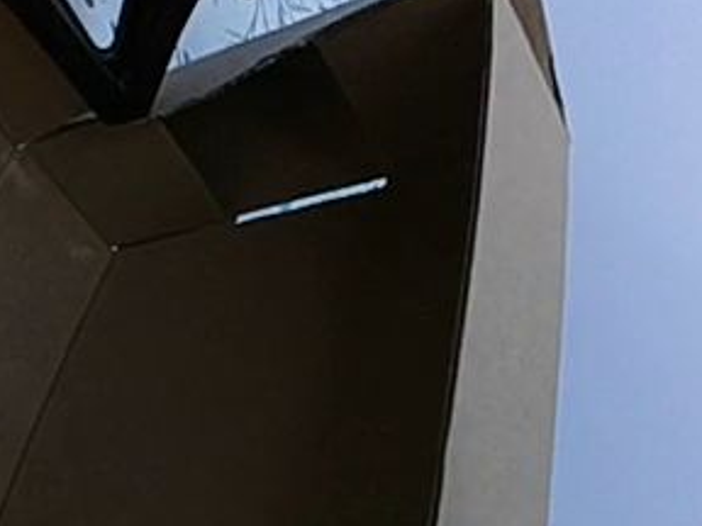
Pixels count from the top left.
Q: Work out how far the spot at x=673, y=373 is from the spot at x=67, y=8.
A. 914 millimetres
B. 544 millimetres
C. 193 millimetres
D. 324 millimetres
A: B. 544 millimetres
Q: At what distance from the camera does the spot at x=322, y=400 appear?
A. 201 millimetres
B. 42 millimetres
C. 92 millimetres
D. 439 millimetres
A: A. 201 millimetres
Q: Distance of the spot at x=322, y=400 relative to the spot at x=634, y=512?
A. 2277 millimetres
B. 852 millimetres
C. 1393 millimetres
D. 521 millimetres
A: D. 521 millimetres
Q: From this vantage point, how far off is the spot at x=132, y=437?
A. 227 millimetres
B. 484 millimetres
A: A. 227 millimetres
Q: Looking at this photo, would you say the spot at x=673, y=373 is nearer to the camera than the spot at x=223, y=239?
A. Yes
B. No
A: B. No
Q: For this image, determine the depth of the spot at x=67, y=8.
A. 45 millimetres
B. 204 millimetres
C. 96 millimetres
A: B. 204 millimetres
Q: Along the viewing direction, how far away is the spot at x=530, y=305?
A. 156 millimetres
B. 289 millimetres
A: A. 156 millimetres
